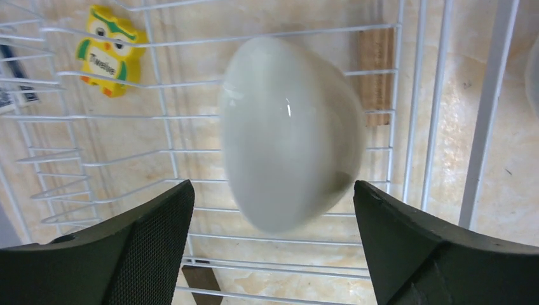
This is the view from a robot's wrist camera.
**Question:** Taking image rows numbered from the top, is the row of the wooden block located at column 199, row 276 minus the row of the yellow owl block located at column 111, row 58 negative or positive?
**Answer:** positive

**Question:** If the photo were flipped horizontally, which side would the yellow owl block located at column 111, row 58 be on, left or right?
**Answer:** right

**Question:** In standard image coordinates, where y grows downward, which of the wooden block located at column 199, row 276 or the yellow owl block located at column 111, row 58 has the larger y value?
**Answer:** the wooden block

**Question:** A person facing the same way as the camera: which side of the wooden block located at column 199, row 276 is the yellow owl block located at column 111, row 58 on for them, left or right?
**Answer:** left

